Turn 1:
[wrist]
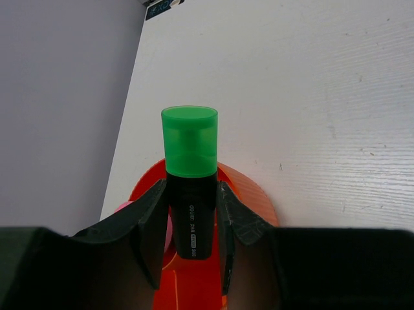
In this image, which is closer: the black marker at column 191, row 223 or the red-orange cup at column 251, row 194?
Should be the black marker.
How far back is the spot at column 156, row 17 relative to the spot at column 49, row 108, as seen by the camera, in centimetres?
Roughly 8.6 centimeters.
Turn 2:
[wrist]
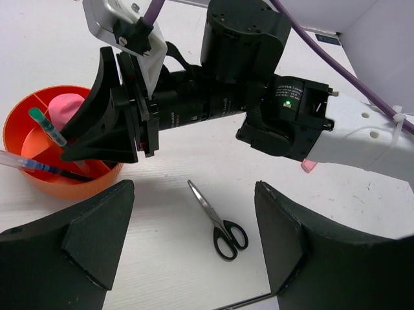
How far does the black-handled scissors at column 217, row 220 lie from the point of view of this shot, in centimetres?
45.3 centimeters, roughly.
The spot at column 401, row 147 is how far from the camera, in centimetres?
That's 22.7 centimeters.
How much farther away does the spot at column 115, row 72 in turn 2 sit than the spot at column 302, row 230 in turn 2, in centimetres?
15.3 centimeters.
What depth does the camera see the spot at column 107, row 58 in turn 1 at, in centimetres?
Maybe 51.8 centimeters.
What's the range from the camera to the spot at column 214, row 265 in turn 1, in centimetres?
23.8 centimeters.
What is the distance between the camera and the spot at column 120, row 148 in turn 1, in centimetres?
Around 47.4 centimeters.
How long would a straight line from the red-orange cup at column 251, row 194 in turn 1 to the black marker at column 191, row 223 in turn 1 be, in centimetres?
Around 9.9 centimeters.
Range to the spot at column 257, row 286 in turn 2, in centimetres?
Approximately 43.6 centimeters.
